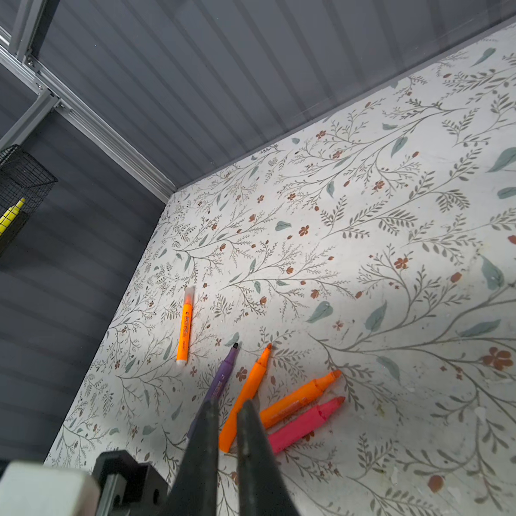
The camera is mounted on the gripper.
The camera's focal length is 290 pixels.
Which direction, as seen by the camera, would carry the purple pen at column 226, row 368 away from the pink-red pen at column 315, row 416 rather than toward it: left or right?
Left
If the aim is to nudge the pink-red pen at column 315, row 416 so it ends up nearer the purple pen at column 226, row 368, should the gripper contact the pink-red pen at column 315, row 416 on its right or left side from the camera's perspective?
Right
Does the orange marker pen at column 183, row 346 fall short of being as close to the camera as the pink-red pen at column 315, row 416?
Yes
Swiping the orange marker pen at column 183, row 346 toward the gripper: right or left, from the camera's view?
Right
